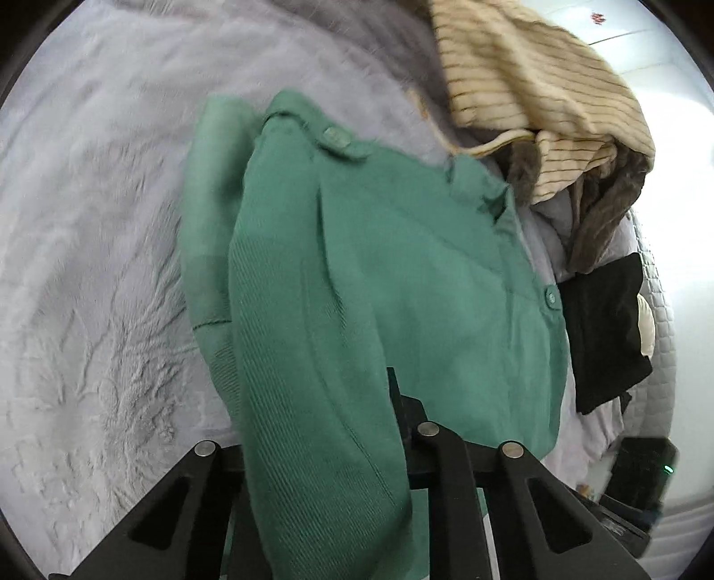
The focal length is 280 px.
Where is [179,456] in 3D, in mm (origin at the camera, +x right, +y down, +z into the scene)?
(-73, 63, 84)

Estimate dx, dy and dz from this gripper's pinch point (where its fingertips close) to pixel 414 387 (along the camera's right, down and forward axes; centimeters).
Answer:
(3.5, 1.4, 2.5)

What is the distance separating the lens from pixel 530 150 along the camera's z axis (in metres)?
0.274

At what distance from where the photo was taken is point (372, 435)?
0.073m

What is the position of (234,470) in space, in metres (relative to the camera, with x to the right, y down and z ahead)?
(-0.035, 0.048, 0.063)

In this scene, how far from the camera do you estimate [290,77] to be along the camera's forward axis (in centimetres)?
16.1

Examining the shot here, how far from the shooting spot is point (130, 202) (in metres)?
0.090

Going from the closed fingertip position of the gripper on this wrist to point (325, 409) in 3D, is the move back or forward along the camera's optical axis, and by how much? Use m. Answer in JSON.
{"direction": "back", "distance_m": 0.060}

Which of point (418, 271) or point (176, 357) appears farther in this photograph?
point (418, 271)

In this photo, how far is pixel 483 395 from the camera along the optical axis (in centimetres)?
19.6

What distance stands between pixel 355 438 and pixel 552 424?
1.472ft

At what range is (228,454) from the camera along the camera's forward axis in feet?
0.226

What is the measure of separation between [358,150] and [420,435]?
0.513 feet

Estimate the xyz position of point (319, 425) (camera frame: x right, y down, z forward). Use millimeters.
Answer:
(-9, 32, 67)

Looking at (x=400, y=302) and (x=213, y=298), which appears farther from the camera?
(x=400, y=302)

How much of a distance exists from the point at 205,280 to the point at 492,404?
226 mm

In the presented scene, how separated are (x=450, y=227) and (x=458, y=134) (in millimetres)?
225

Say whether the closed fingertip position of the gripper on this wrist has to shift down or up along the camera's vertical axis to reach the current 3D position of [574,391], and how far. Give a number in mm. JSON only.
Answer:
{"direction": "down", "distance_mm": 207}

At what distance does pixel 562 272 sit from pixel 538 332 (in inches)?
12.77

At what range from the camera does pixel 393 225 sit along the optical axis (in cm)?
16.4

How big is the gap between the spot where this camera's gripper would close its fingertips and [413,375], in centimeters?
4.2

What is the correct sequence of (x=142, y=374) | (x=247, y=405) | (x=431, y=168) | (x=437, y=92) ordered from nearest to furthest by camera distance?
(x=247, y=405)
(x=142, y=374)
(x=431, y=168)
(x=437, y=92)

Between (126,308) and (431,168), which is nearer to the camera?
(126,308)

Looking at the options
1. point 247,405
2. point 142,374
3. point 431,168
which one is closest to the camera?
point 247,405

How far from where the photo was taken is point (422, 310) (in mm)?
165

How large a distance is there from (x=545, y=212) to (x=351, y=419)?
56.9 centimetres

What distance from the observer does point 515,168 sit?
29.8 centimetres
